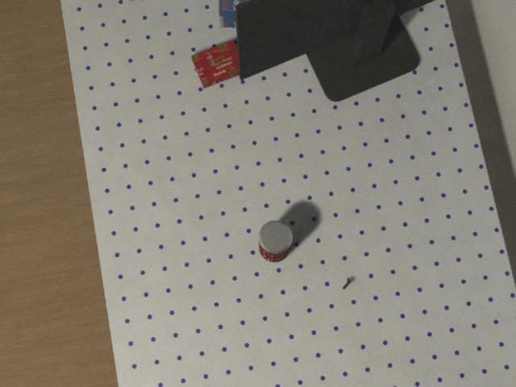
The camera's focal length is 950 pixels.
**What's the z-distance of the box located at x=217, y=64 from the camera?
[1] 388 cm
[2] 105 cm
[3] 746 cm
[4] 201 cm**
[4] 201 cm

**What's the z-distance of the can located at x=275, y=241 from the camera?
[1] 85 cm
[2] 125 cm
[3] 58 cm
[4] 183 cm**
[4] 183 cm

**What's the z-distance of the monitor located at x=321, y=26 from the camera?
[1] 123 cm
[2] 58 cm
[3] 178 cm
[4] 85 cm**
[3] 178 cm

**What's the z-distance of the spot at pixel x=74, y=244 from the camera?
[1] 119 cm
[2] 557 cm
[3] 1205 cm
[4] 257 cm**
[4] 257 cm

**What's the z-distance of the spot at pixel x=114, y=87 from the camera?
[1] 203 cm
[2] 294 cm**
[1] 203 cm

